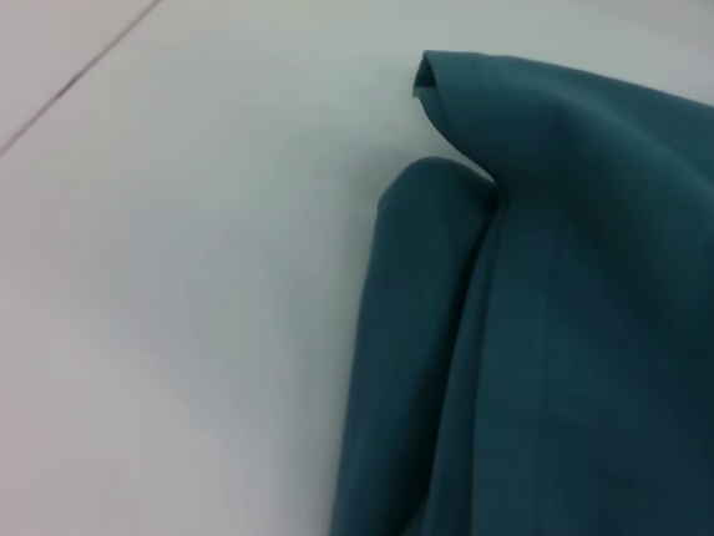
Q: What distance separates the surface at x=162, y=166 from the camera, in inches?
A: Somewhere near 12.5in.
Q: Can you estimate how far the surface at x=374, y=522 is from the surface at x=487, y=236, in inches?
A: Estimated: 4.4in.
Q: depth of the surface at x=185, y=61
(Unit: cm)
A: The camera is 34.7cm from the surface at x=185, y=61.
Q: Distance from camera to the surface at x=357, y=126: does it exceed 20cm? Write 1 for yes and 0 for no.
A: 1
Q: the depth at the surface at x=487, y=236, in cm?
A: Around 28.4cm.
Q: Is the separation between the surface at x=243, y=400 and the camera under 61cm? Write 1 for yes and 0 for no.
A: 1
